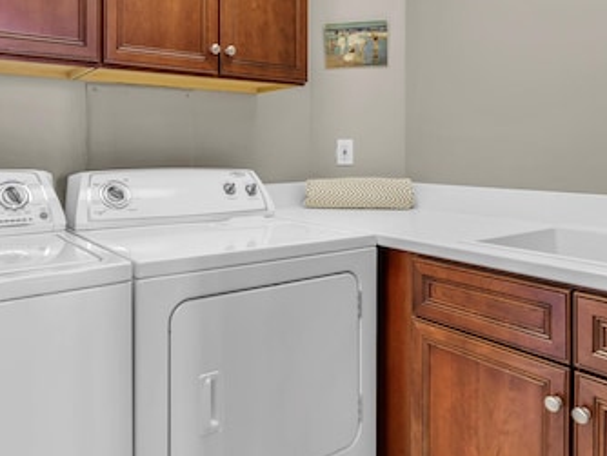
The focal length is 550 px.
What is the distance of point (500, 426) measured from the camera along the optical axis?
55.6 inches

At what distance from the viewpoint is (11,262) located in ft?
3.77

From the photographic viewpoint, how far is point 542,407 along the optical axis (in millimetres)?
1323

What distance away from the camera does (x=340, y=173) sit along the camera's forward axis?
2.42 meters

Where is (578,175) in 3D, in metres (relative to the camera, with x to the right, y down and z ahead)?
(0.91, -0.19, 1.85)

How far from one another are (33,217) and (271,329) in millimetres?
741

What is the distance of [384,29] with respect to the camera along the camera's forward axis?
2.33 meters

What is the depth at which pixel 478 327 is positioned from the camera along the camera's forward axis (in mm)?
1428

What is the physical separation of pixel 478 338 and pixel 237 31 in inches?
47.1

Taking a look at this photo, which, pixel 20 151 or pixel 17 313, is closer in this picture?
pixel 17 313

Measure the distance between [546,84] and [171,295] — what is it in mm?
1471

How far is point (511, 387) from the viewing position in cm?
138

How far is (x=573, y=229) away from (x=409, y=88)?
913 mm

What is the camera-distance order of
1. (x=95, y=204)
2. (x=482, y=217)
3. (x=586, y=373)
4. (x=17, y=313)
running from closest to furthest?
(x=17, y=313)
(x=586, y=373)
(x=95, y=204)
(x=482, y=217)

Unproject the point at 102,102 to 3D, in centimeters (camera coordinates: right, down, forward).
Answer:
(-71, -45, 185)

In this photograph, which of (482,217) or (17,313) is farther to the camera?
(482,217)

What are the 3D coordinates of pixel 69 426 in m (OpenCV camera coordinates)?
(-0.47, 0.39, 1.14)

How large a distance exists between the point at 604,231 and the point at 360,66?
1165 millimetres

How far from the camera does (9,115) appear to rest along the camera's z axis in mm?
1676

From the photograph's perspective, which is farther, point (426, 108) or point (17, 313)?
point (426, 108)

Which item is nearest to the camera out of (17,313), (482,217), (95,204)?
(17,313)

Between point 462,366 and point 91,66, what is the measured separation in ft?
4.33

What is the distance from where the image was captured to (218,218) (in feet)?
6.10
